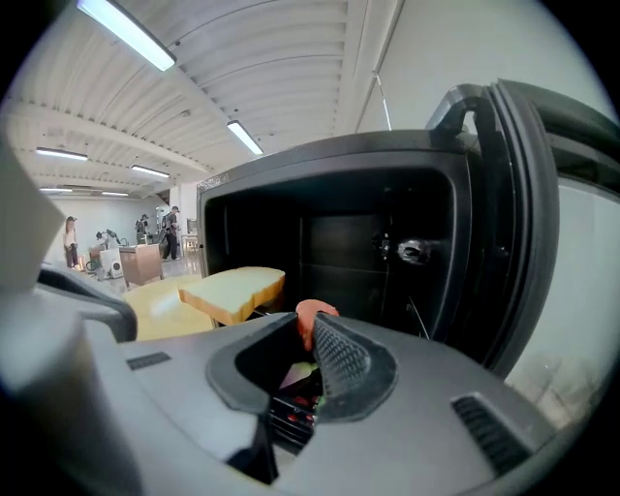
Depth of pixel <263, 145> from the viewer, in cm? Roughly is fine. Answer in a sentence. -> In this image, the depth of pixel <263, 145> is roughly 296 centimeters.
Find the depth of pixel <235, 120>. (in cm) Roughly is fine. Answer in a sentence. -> The distance from the camera to pixel <235, 120> is 166 centimeters.
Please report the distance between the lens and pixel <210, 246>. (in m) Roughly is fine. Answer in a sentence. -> Relative to the camera, pixel <210, 246> sits at a depth of 0.23 meters.
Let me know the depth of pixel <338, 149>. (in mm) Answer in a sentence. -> In this image, the depth of pixel <338, 149> is roughly 116 millimeters.
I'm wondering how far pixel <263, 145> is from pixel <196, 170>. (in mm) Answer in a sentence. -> From pixel <196, 170> to pixel <263, 145> it is 2235 millimeters.
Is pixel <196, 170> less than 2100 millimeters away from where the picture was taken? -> No
